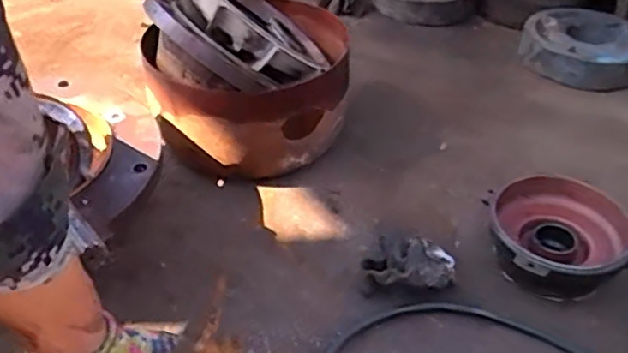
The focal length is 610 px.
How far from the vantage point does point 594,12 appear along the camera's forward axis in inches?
49.24

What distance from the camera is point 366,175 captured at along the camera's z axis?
977mm

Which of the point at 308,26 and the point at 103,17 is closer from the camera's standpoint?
the point at 308,26

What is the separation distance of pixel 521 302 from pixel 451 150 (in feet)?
1.01

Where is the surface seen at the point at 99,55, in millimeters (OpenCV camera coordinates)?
(-453, -256, 1295)

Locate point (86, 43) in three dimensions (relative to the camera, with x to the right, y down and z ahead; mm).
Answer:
(-493, -289, 1330)

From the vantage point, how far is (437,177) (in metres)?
0.96

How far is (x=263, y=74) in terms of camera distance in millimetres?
874

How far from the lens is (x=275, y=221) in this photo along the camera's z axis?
2.878 ft

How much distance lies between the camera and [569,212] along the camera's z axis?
80.3cm

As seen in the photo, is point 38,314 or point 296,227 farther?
point 296,227

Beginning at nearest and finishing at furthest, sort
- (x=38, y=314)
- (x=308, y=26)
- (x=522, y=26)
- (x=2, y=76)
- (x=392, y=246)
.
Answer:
(x=2, y=76) → (x=38, y=314) → (x=392, y=246) → (x=308, y=26) → (x=522, y=26)

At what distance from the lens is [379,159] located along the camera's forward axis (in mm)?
1011

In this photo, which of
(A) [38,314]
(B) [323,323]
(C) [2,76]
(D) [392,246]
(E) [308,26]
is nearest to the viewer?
(C) [2,76]

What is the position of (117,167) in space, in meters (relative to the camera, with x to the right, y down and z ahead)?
(-0.246, -0.011, 0.767)

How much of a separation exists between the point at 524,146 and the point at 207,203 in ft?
1.74

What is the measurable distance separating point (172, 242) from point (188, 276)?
0.234 ft

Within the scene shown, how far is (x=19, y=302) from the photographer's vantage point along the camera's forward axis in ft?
1.30

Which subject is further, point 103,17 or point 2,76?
point 103,17

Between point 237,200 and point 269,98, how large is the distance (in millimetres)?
188

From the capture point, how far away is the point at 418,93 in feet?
3.81

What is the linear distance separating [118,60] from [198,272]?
63.5cm

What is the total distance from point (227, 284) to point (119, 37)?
30.06 inches
